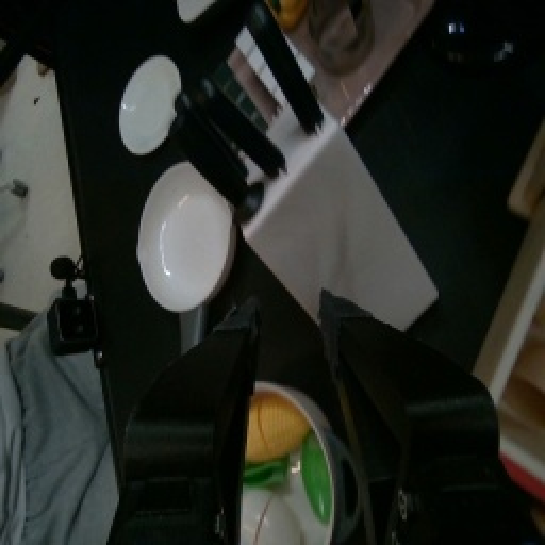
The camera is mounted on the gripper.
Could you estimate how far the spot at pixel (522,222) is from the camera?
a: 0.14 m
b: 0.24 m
b
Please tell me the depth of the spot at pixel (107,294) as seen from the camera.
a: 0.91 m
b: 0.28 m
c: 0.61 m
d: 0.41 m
d
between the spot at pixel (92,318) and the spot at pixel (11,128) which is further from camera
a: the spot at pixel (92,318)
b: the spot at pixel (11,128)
b
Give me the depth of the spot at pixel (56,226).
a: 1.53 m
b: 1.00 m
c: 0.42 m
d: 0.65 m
a
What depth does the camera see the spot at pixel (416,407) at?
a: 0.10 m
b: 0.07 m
b
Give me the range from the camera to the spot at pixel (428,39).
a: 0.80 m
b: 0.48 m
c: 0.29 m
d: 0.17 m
c
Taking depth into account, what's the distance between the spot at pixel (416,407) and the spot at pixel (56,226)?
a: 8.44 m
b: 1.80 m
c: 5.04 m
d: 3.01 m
b
